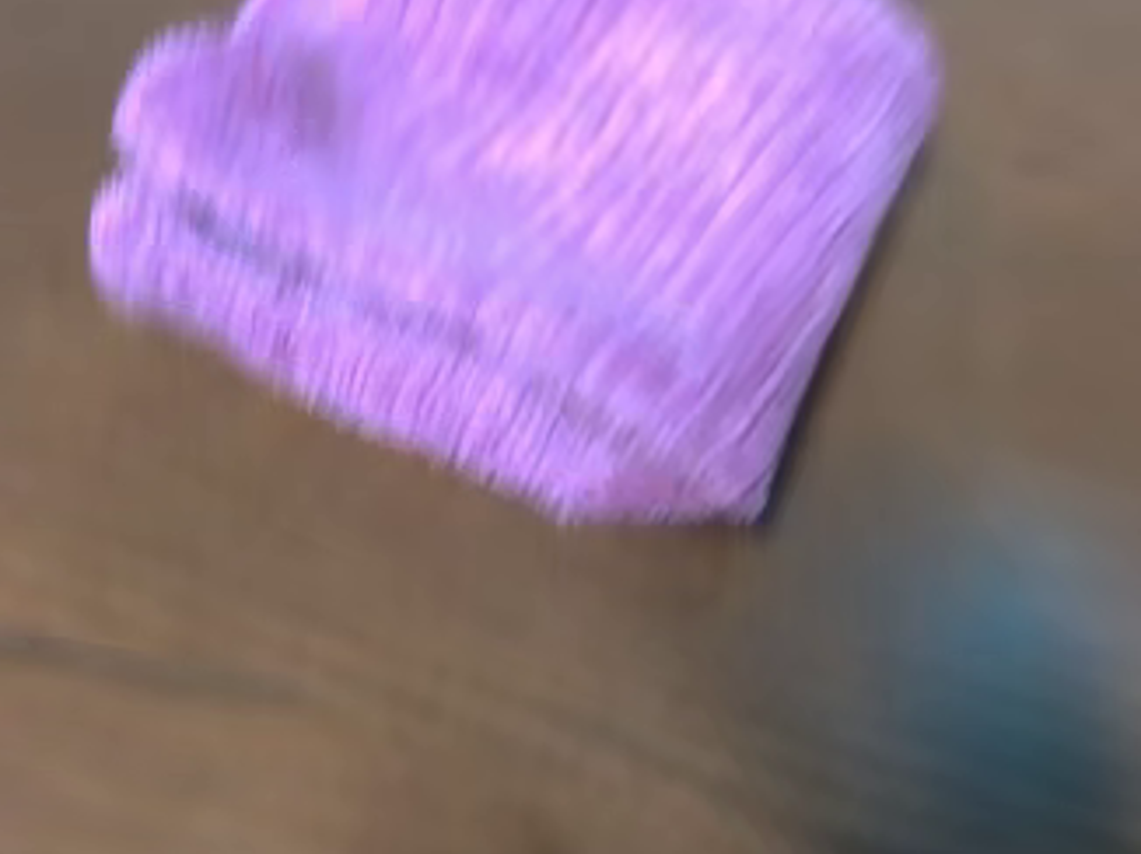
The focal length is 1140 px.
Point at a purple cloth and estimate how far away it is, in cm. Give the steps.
Pixel: (502, 190)
Opposite edges: (198, 25), (844, 304)
Span in pixels = √((844 − 198)² + (304 − 25)²) = 704 px
Real span ≈ 14.6 cm
Distance = focal length × real span / span in pixels = 1140 × 14.6 / 704 = 23.6 cm
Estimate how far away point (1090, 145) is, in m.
0.300
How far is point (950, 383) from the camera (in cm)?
25.6
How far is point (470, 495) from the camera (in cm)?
23.3
